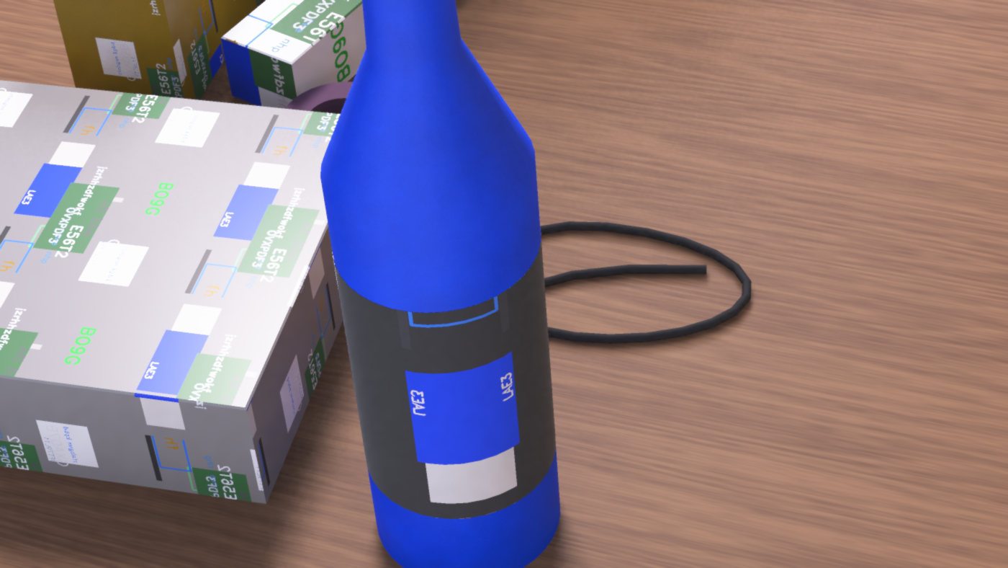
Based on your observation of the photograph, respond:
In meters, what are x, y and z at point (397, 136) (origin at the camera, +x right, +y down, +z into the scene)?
(-0.036, -0.049, 0.709)

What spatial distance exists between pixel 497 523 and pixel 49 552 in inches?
7.53

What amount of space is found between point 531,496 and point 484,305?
112 millimetres

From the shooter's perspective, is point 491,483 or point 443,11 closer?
point 443,11

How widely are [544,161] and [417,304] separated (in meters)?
0.30

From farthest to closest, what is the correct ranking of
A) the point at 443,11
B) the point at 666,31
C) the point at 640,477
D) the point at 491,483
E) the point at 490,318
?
the point at 666,31
the point at 640,477
the point at 491,483
the point at 490,318
the point at 443,11

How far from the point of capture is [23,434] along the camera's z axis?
0.89 metres

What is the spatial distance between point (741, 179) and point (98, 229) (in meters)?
0.30

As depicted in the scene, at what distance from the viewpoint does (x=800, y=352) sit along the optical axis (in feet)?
3.05

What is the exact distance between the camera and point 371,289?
745 millimetres

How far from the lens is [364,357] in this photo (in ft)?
2.55

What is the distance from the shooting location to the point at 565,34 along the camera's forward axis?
3.643 feet

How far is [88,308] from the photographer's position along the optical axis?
2.931 feet

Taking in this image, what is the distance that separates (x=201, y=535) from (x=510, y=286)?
0.671 feet

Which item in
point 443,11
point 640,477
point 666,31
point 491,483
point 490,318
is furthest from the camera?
point 666,31

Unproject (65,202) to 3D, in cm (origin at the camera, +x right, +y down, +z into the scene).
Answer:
(-19.5, -3.6, 94.5)

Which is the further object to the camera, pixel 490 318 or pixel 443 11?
pixel 490 318

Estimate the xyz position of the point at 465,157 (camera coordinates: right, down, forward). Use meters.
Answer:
(-0.013, -0.043, 0.714)

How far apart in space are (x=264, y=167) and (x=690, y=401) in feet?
0.72

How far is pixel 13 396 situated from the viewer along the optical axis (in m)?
0.87

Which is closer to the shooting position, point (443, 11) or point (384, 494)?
point (443, 11)

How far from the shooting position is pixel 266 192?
94.1cm

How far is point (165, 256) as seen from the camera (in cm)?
91.5
